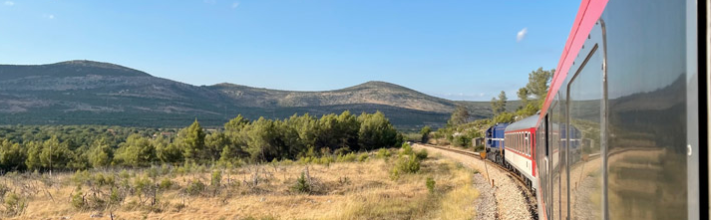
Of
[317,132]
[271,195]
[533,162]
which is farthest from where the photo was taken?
[317,132]

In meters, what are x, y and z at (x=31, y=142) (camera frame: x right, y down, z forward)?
(-30.51, 3.10, 45.33)

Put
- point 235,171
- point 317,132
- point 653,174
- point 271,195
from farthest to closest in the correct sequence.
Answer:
point 317,132
point 235,171
point 271,195
point 653,174

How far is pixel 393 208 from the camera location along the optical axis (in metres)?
17.3

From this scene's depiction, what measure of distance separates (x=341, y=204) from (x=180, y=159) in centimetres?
3439

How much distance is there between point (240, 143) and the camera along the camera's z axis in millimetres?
51290

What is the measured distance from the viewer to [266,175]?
2956cm

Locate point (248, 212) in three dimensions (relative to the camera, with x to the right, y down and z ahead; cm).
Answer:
(-405, 390, 1815)

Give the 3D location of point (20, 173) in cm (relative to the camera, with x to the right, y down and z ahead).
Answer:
(-2549, 485, 3666)

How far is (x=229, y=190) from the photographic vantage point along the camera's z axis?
23.9m

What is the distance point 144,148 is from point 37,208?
26.5 metres

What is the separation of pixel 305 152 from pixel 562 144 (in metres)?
48.4

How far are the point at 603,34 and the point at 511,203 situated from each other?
1408cm

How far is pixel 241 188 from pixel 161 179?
27.4ft

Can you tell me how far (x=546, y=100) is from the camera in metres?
8.36

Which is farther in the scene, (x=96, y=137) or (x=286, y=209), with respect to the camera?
(x=96, y=137)

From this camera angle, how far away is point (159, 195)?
21930 mm

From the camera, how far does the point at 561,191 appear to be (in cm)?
429

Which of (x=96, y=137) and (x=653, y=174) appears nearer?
(x=653, y=174)

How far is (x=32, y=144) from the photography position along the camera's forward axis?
4467cm

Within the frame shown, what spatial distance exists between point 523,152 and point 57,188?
24384 mm

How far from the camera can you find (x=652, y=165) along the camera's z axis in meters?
1.57

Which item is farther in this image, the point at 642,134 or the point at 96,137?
the point at 96,137
